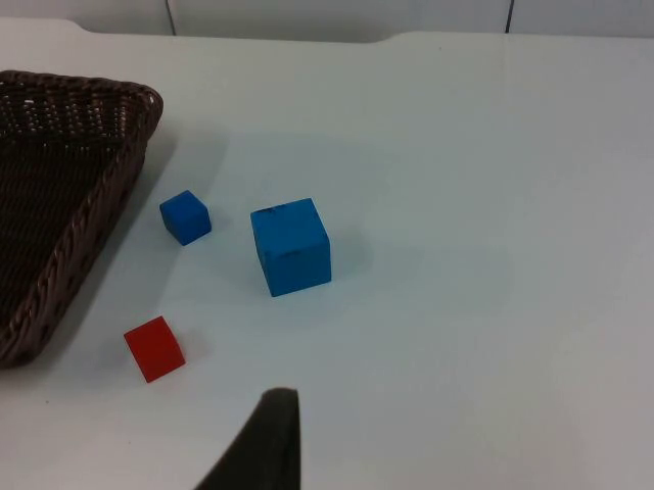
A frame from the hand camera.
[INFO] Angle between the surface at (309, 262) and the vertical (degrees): 2
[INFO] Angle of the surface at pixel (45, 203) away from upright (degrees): 89
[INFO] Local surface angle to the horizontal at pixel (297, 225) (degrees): 0
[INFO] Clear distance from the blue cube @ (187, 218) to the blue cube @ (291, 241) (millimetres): 54
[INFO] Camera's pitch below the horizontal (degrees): 48
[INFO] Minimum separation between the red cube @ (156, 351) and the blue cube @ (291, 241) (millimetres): 78
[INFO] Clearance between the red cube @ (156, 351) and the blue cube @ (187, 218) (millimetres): 94
